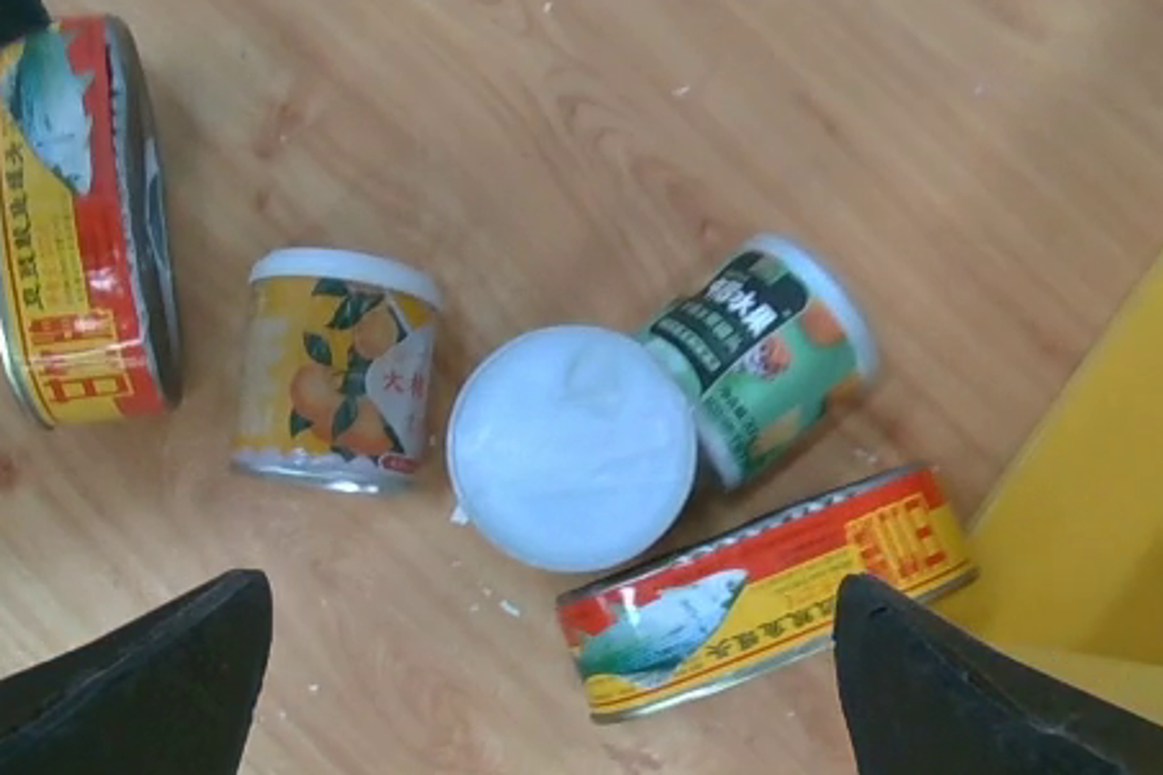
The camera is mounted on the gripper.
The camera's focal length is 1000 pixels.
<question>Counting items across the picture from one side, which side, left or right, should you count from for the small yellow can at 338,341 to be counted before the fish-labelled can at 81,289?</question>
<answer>Right.</answer>
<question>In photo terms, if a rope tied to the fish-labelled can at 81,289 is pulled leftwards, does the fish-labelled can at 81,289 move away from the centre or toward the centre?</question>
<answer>Away from the centre.</answer>
